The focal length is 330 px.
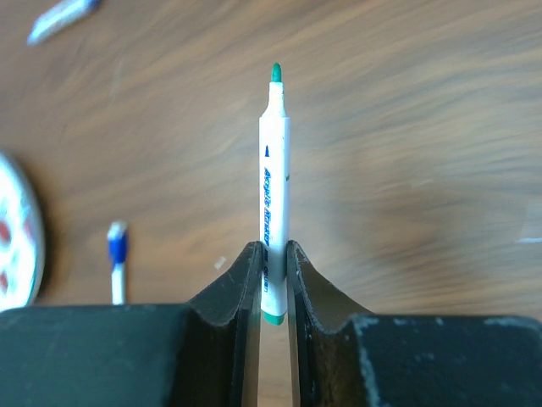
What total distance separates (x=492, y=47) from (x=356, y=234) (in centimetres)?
12.8

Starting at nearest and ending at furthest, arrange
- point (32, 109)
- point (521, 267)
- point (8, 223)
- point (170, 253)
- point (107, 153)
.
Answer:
point (521, 267) < point (170, 253) < point (107, 153) < point (32, 109) < point (8, 223)

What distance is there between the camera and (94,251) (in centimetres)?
34.8

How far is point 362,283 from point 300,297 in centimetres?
14.8

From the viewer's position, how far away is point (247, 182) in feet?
0.828

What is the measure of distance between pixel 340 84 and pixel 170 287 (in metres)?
0.224

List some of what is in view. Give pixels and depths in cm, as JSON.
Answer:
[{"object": "green pen", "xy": [273, 170], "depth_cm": 13.0}]

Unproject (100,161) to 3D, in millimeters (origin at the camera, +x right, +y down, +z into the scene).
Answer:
(-175, -47, 326)

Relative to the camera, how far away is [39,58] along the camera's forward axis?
13.80 inches

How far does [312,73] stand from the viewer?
0.220 m

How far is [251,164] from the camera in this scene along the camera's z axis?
9.81 inches

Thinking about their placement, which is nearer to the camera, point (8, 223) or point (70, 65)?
point (70, 65)

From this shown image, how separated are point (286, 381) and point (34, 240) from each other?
0.308 meters

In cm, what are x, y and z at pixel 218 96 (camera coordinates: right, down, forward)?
(-4.6, -8.6, 25.5)

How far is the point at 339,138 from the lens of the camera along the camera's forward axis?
0.217 meters

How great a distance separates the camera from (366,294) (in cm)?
22.2

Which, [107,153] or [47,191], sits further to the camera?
[47,191]

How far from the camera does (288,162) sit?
0.131m
